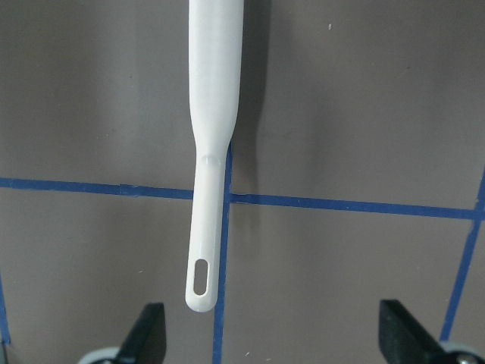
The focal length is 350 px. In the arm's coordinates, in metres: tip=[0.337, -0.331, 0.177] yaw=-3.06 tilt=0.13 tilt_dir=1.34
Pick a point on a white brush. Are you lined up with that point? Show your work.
White brush: at (216, 114)
Where the gripper would land: (264, 200)
Error right in the image ~ -0.037 m
Error up in the image ~ 0.085 m
Image right, in the arm's axes = (cos(yaw), sin(yaw)) = (cos(-3.06), sin(-3.06)) = (-0.997, -0.082)
Image up, in the arm's axes = (-sin(yaw), cos(yaw)) = (0.082, -0.997)
Move = error right * image right + error up * image up = -0.037 * (-0.997, -0.082) + 0.085 * (0.082, -0.997) = (0.044, -0.082) m
Goal = tip + move = (0.337, -0.331) + (0.044, -0.082) = (0.381, -0.413) m
Distance to move = sqrt(0.044**2 + (-0.082)**2) = 0.093 m
Lined up (within 0.02 m)? 0.093 >= 0.02, so no
